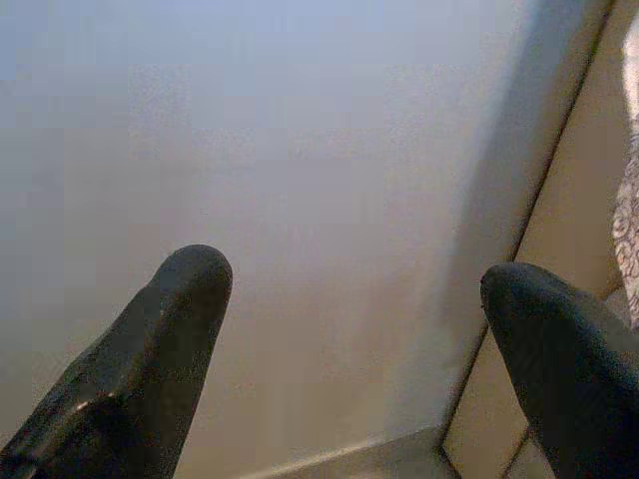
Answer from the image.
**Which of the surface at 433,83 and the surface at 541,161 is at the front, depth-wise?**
the surface at 433,83

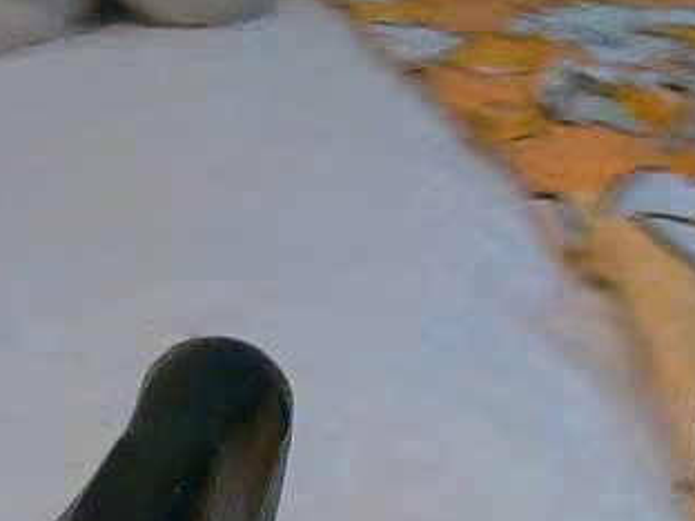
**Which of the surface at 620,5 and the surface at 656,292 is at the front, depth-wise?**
the surface at 656,292

